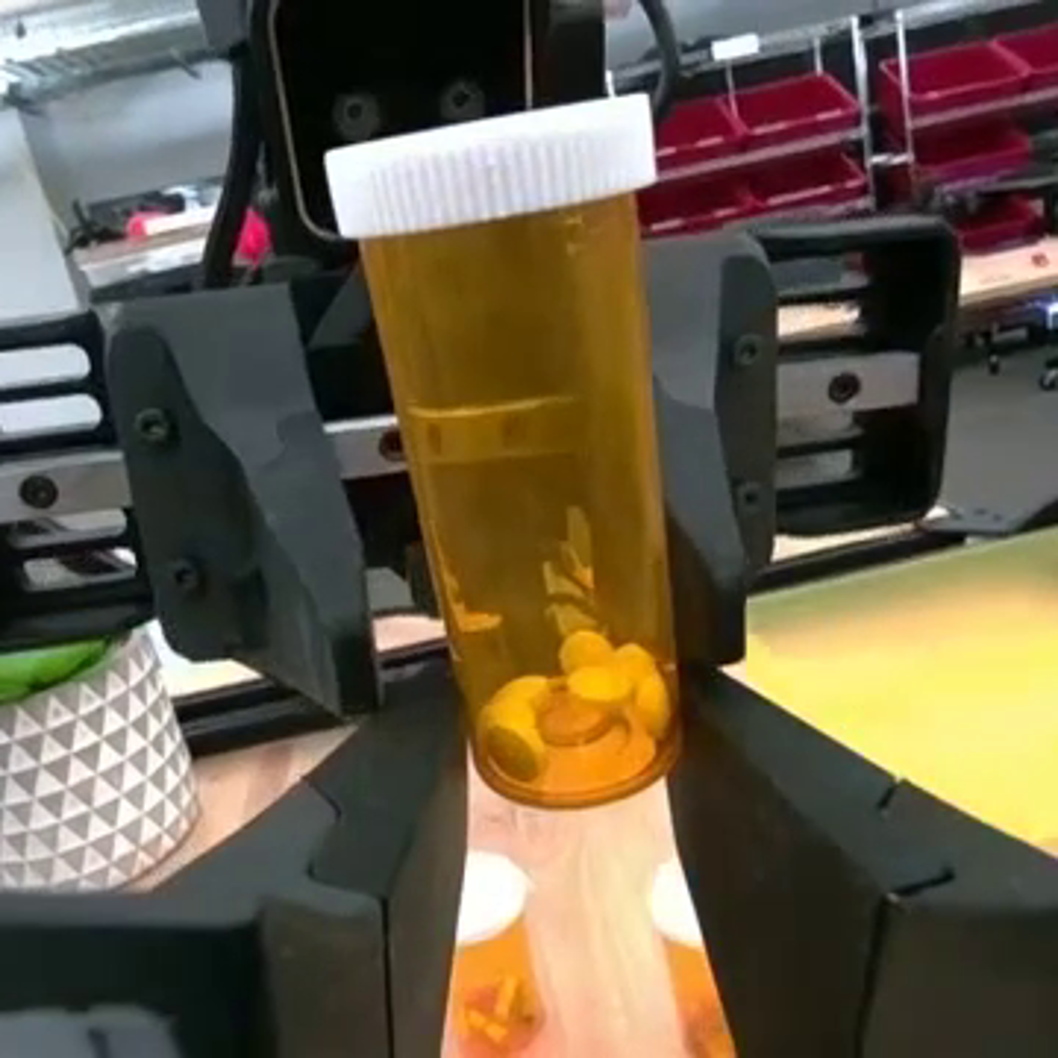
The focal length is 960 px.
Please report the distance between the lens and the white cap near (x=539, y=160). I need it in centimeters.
7.3 cm

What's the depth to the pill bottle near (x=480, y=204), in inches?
2.9 in

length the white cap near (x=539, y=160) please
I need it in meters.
0.026 m

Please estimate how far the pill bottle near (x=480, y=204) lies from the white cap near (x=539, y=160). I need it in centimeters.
0.6 cm

